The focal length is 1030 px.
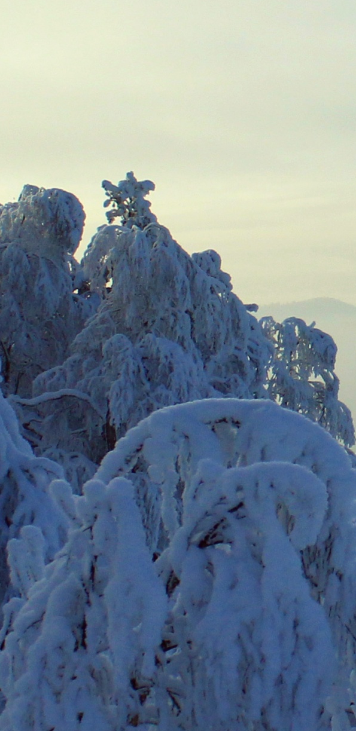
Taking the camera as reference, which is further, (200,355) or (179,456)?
(200,355)

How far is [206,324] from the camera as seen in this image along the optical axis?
1321 centimetres

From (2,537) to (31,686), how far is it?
3.14 meters

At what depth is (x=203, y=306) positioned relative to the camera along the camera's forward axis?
43.1ft

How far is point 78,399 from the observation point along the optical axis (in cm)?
1300

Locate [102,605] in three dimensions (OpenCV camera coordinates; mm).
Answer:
(-287, 909, 4142)

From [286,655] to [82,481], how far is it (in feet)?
28.1

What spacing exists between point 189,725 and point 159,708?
133 mm

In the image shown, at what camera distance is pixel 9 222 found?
44.7ft

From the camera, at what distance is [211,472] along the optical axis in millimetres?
4222

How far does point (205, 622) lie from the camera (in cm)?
404

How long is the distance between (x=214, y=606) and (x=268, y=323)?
11.1 metres

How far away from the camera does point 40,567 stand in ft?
18.1

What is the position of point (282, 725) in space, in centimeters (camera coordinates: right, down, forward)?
(39, 133, 404)

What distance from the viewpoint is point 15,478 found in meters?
7.06

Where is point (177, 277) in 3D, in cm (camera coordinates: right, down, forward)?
(-1, -107, 1243)

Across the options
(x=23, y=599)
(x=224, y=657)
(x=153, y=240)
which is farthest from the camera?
(x=153, y=240)

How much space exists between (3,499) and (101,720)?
10.4 feet

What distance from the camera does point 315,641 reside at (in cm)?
407

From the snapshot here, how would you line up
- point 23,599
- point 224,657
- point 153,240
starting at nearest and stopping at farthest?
point 224,657
point 23,599
point 153,240

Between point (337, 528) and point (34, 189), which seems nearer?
point (337, 528)

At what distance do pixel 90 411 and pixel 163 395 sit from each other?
4.20 ft

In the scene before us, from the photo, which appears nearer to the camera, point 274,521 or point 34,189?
point 274,521
